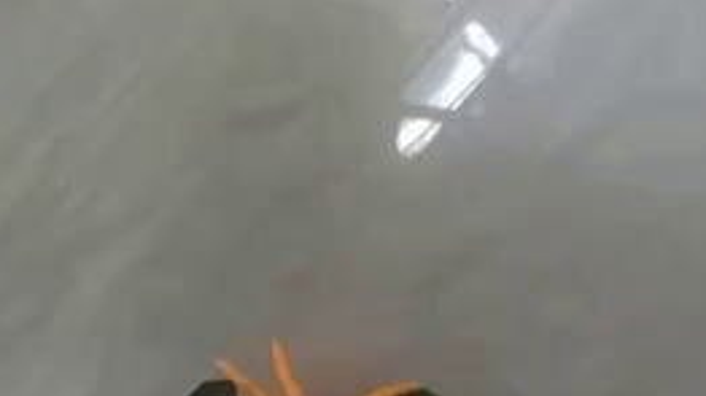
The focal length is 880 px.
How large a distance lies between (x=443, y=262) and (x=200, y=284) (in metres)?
0.032

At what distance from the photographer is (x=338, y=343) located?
116mm

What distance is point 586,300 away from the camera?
4.67 inches

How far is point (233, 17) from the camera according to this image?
0.358 feet

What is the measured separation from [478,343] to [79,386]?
0.176ft

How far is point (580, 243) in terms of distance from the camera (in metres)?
0.117

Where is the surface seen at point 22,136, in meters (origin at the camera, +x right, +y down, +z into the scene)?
(-0.042, -0.008, 0.108)

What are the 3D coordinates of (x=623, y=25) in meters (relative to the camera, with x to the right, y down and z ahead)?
(0.033, -0.021, 0.115)

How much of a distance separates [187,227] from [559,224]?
0.048 meters

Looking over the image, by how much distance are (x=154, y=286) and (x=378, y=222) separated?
30 millimetres

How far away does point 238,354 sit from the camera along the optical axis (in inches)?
4.50

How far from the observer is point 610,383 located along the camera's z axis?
0.395 ft

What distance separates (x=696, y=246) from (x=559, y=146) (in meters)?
0.023

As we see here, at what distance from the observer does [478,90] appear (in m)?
0.114

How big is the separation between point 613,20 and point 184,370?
70 mm

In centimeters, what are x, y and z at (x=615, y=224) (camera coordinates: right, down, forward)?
(3.3, 0.4, 11.8)

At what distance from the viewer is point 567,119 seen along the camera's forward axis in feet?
0.378

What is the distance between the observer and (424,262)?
115 millimetres
